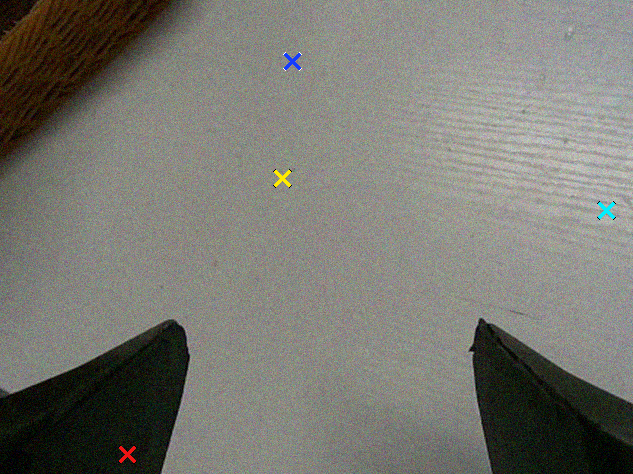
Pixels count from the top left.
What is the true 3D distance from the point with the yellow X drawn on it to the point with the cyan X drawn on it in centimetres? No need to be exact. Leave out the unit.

17

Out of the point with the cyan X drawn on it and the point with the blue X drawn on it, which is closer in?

point with the cyan X drawn on it

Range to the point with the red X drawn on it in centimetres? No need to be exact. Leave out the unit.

11

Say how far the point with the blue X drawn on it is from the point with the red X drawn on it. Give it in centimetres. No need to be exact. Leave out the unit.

26

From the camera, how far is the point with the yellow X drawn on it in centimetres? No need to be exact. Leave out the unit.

32

